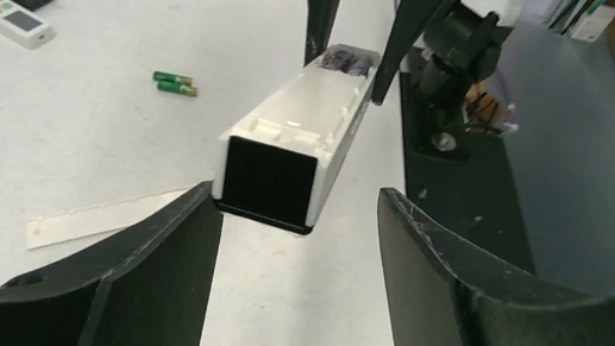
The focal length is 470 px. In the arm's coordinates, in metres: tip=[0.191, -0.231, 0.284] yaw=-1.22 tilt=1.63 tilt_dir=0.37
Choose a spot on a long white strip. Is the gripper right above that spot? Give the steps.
Long white strip: at (108, 218)
Where the gripper would land: (298, 194)
Offset right in the image ≈ -0.136 m
Offset up in the image ≈ 0.141 m (measured parallel to the ground, though from here the point appears below the landing spot)
Image right, in the arm's axes = (cos(yaw), sin(yaw)) = (cos(-1.22), sin(-1.22)) = (0.344, -0.939)
Image up, in the arm's axes = (-sin(yaw), cos(yaw)) = (0.939, 0.344)
Move = offset right * image right + offset up * image up = -0.136 * (0.344, -0.939) + 0.141 * (0.939, 0.344) = (0.086, 0.176) m
Target = tip + move = (0.191, -0.231) + (0.086, 0.176) = (0.277, -0.055) m
Length of the move = sqrt(0.086^2 + 0.176^2) = 0.196 m
Lined up (within 0.02 m)? 0.196 >= 0.02, so no
